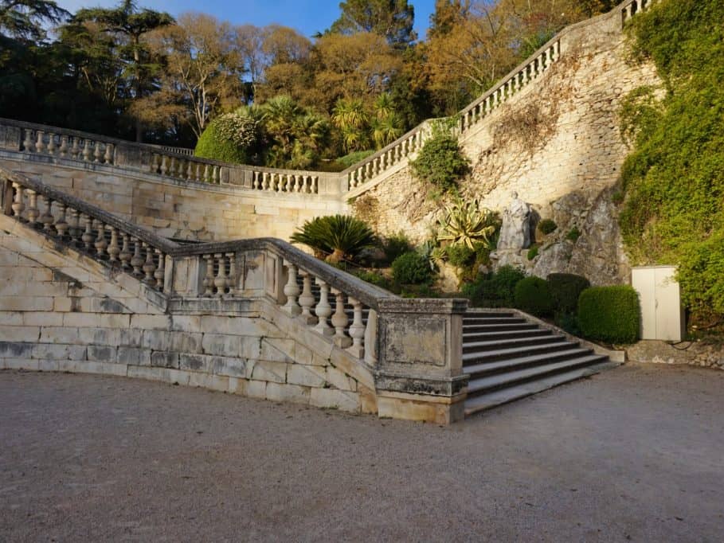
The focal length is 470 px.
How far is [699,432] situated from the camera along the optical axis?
436 centimetres

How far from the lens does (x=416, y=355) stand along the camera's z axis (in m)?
4.59

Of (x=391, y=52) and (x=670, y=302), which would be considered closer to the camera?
(x=670, y=302)

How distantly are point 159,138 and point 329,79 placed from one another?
36.8ft

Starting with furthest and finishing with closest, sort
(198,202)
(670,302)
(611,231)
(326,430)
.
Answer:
(198,202) > (611,231) > (670,302) > (326,430)

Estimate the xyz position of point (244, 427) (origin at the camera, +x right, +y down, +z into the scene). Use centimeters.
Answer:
(-108, 144, 431)

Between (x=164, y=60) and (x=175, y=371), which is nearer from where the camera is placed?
(x=175, y=371)

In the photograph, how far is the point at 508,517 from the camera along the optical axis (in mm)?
2619

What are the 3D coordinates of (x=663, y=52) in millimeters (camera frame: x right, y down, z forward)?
(7189, -5221, 11002)

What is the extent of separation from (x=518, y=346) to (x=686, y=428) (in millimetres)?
3564

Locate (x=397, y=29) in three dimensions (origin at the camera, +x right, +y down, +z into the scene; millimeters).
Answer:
(2464, -16858, 32530)

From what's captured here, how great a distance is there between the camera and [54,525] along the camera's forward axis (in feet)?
8.02

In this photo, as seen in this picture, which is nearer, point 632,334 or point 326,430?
point 326,430

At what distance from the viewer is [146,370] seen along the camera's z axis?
264 inches

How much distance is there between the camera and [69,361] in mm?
7193

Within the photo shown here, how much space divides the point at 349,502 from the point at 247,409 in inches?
98.8

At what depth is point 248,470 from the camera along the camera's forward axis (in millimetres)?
3248

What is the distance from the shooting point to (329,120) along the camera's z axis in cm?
2447

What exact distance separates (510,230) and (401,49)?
23201 millimetres

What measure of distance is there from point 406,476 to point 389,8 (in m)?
35.5

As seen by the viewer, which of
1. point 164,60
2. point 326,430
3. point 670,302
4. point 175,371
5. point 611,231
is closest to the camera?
point 326,430

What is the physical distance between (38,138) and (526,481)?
43.2 feet

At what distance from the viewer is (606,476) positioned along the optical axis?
324 centimetres
